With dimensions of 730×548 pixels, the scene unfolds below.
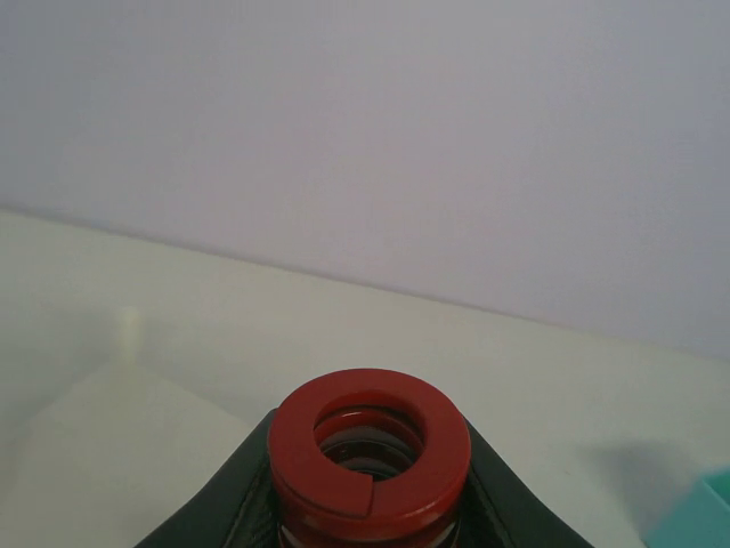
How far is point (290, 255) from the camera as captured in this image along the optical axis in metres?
0.443

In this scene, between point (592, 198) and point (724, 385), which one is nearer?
point (592, 198)

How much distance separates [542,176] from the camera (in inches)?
16.97

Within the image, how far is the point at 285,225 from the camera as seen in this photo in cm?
42.4

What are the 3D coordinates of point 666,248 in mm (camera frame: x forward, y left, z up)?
(498, -341, 34)

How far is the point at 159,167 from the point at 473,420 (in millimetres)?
337

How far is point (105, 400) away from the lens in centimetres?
26.0

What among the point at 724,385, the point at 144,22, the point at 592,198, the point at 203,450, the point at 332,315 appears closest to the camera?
the point at 203,450

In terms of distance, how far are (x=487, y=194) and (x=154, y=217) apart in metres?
0.312

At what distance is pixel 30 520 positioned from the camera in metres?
0.197

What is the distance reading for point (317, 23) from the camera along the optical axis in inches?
13.37

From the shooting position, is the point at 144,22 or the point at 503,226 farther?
the point at 503,226

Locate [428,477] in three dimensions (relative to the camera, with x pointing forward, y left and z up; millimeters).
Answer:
(68, -10, -30)

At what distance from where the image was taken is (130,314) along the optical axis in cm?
32.8

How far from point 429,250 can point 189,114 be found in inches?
9.97

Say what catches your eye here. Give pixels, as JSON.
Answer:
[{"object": "large spring", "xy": [370, 454]}]

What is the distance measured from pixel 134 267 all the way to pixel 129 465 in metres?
0.191

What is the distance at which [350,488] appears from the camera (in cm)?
6.3
